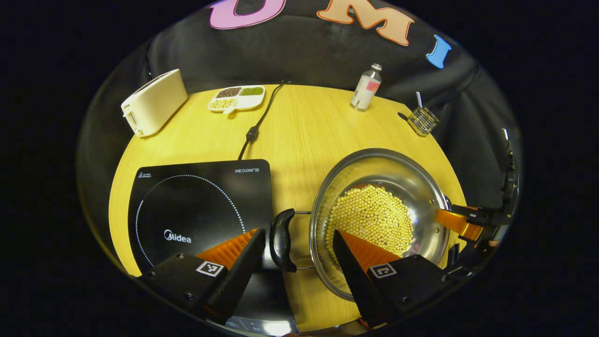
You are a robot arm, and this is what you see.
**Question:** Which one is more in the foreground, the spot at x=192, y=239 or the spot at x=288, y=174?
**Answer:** The spot at x=192, y=239.

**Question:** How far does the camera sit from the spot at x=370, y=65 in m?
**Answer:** 0.369 m.

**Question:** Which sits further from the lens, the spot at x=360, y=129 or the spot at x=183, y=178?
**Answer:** The spot at x=360, y=129.

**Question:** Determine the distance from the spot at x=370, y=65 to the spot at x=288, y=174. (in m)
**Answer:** 0.539 m.

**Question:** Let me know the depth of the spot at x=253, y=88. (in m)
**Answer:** 0.410 m.

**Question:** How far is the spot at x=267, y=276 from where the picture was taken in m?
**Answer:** 0.125 m.

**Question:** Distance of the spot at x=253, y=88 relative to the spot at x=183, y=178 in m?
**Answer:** 0.398 m.

